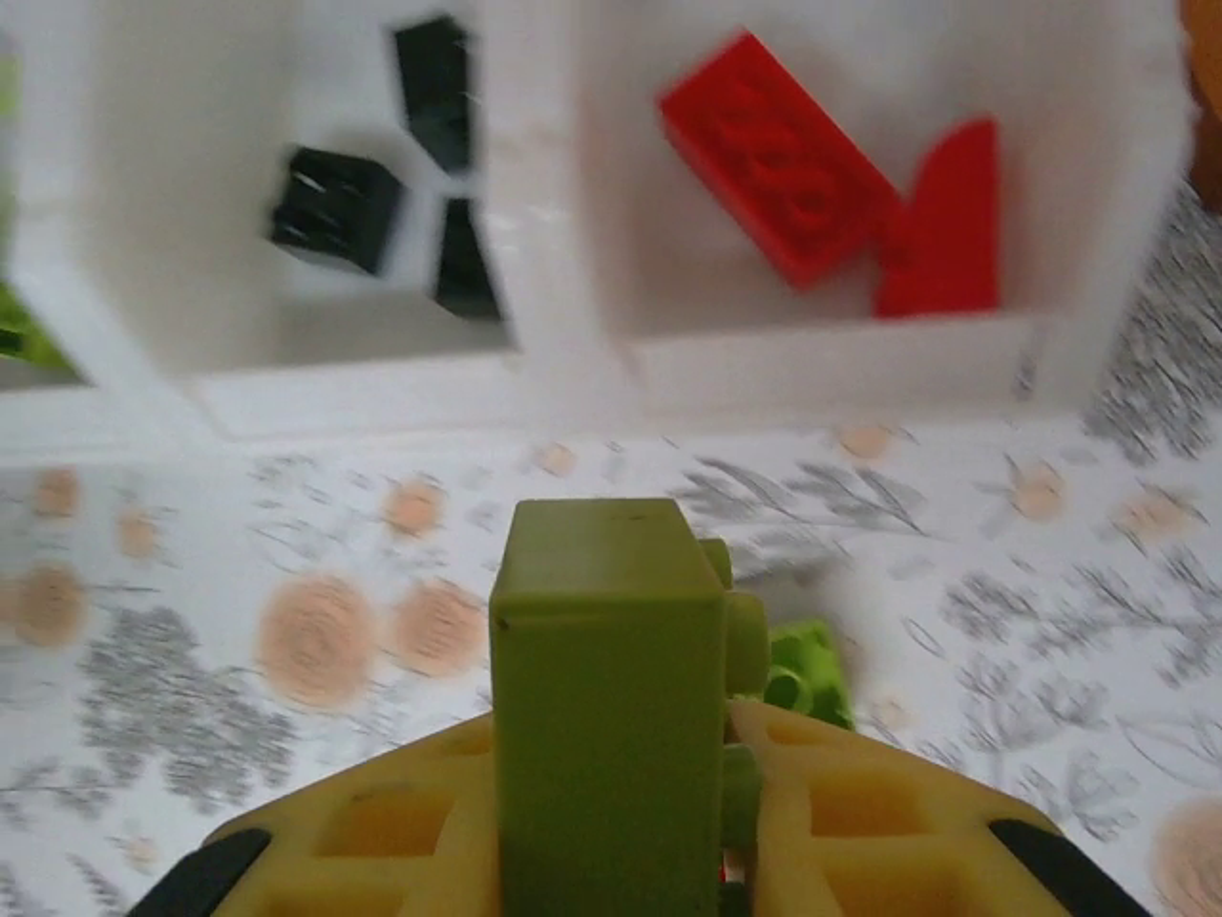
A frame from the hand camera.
(1) Is the claim 'the black cubes is not on the right side of the photo' correct?
Solution: Yes
(2) With equal real widths, which would appear wider in the image: the red bricks or the lime green brick at (x=608, y=669)?
Solution: The lime green brick
(3) If objects were handed over in order from the top of the image to the bottom, which of the lime green brick at (x=608, y=669) or the red bricks would be handed over last?
Solution: The lime green brick
(4) If the picture were rotated 90 degrees to the left, would the red bricks sit below or above the black cubes?
Solution: Above
(5) If a robot cleared objects in order of distance from the camera, nearest first, would the black cubes be cleared before the lime green brick at (x=608, y=669)?
Solution: No
